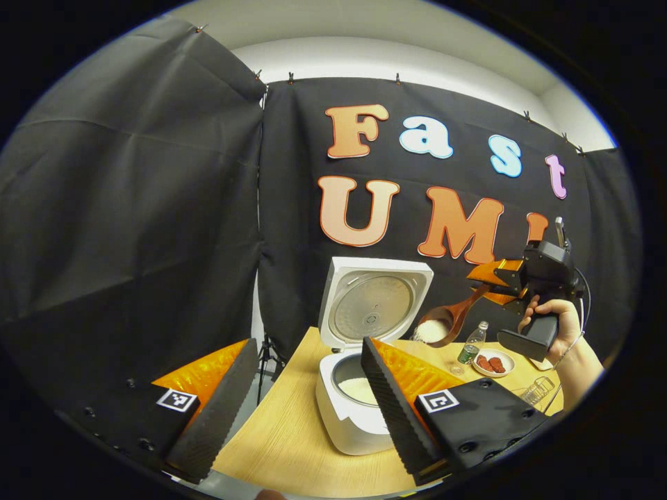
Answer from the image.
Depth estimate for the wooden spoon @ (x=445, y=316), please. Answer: The depth is 0.343 m.
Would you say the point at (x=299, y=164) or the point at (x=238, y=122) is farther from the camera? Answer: Looks like the point at (x=299, y=164).
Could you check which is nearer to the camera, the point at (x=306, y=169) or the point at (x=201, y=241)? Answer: Should be the point at (x=201, y=241).
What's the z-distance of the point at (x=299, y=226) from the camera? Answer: It's about 0.999 m away.
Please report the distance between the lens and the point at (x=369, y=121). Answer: Roughly 0.823 m from the viewpoint.
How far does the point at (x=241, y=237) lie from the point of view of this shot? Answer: I'd estimate 0.875 m.
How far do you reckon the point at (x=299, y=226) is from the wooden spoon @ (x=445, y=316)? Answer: About 0.790 m apart.
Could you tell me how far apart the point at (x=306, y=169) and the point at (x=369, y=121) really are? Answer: About 0.390 m apart.
